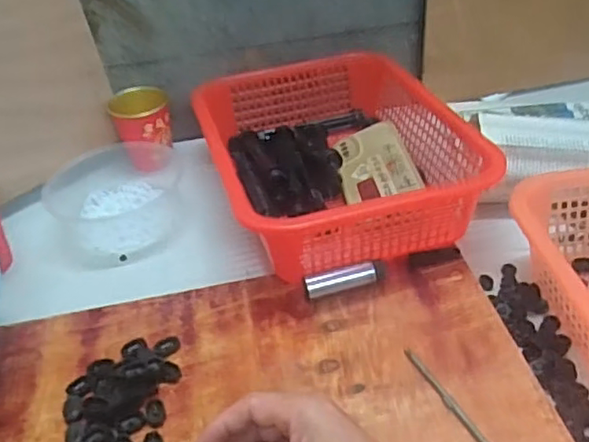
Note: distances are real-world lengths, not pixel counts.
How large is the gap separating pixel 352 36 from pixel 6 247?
0.469 metres

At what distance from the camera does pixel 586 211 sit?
565 mm

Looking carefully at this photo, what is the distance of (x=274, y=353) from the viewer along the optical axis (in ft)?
1.690

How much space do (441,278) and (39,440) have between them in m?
0.355

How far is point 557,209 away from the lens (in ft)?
1.831

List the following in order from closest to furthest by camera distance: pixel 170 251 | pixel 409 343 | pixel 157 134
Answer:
1. pixel 409 343
2. pixel 170 251
3. pixel 157 134

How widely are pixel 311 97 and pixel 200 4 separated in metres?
0.176

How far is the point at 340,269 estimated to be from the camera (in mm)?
553

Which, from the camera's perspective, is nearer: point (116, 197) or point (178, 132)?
point (116, 197)

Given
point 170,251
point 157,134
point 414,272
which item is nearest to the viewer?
point 414,272

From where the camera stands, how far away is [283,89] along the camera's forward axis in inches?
30.65

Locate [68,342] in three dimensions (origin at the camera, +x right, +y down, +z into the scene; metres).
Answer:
(-0.194, 0.105, 0.542)

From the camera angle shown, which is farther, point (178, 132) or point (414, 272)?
point (178, 132)

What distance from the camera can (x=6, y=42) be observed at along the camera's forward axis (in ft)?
2.086

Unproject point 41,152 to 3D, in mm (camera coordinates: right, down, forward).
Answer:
(-279, -75, 697)

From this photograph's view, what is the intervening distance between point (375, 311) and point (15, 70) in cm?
44.2

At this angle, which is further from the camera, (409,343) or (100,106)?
(100,106)

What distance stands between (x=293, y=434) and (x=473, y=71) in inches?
23.39

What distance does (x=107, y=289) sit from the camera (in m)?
0.614

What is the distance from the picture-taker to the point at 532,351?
1.629 ft

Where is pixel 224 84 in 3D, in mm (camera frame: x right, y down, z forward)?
(-84, -165, 752)

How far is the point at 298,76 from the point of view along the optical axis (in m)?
0.777

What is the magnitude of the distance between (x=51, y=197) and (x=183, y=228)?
160 millimetres
